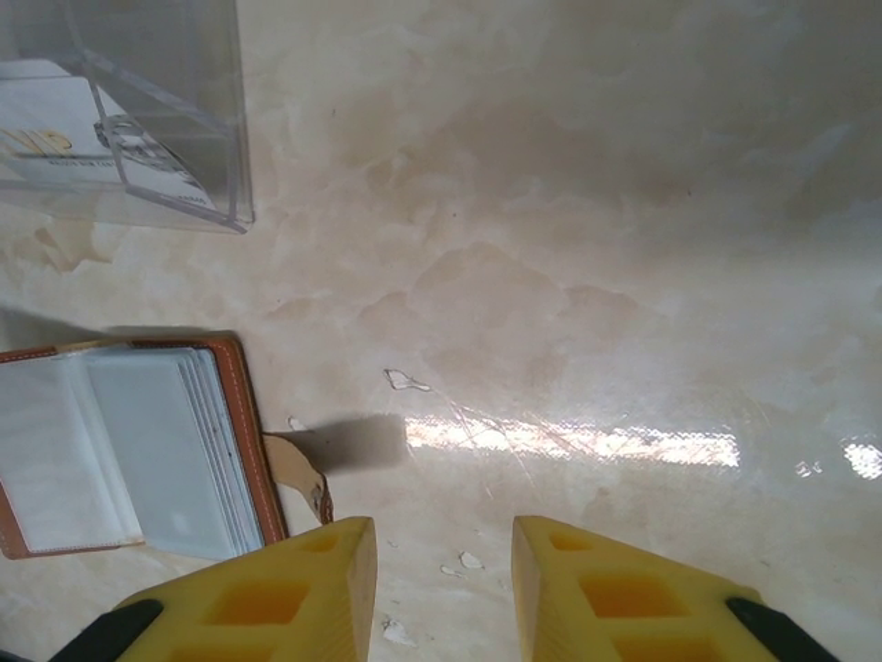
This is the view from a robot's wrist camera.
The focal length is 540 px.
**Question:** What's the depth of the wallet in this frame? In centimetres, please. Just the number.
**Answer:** 22.9

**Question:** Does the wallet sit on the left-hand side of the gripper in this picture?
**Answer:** yes

